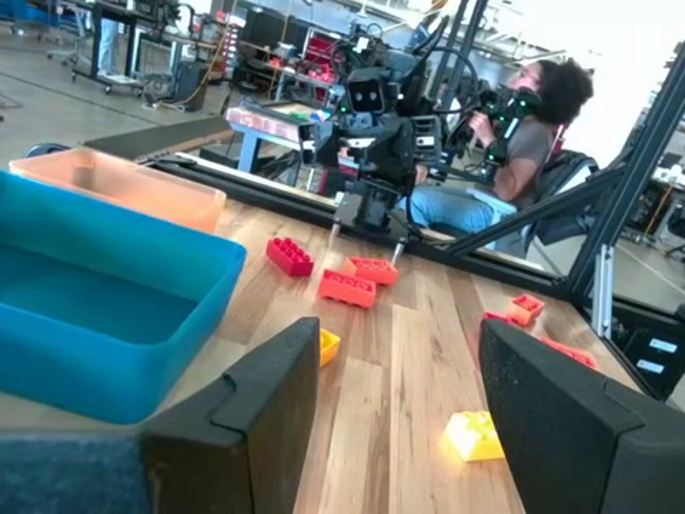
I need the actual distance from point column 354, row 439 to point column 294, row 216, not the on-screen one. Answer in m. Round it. distance from point column 354, row 439 to point column 294, row 216 is roughly 0.49 m
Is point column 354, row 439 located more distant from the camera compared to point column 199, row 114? No.
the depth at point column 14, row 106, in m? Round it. Looking through the camera, point column 14, row 106 is about 3.99 m away.
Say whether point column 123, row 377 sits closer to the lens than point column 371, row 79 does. Yes.
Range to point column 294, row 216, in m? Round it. Point column 294, row 216 is at a depth of 0.77 m.
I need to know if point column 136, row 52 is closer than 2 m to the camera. No.
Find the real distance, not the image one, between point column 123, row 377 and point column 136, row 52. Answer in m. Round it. Point column 123, row 377 and point column 136, row 52 sit about 5.45 m from each other.
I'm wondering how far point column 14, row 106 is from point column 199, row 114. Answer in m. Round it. The vector from point column 199, row 114 to point column 14, row 106 has a length of 1.63 m.
